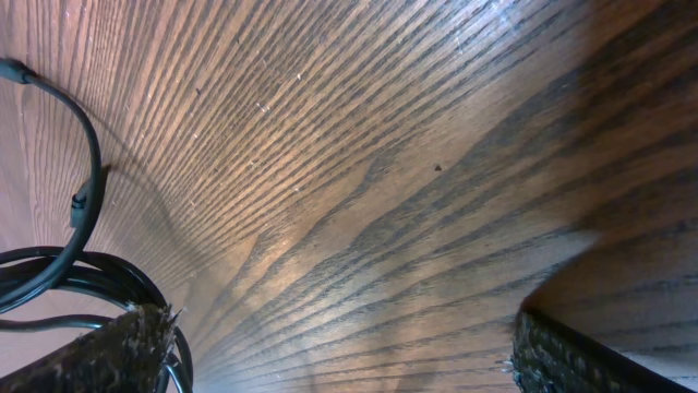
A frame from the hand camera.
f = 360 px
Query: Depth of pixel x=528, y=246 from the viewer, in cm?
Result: 8.5
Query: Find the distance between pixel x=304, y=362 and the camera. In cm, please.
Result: 18.8
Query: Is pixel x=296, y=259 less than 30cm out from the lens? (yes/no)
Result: Yes
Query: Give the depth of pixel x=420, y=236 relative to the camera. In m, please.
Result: 0.102
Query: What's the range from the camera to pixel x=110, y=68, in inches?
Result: 5.9
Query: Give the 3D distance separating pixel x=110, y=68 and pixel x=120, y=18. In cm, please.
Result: 2.9
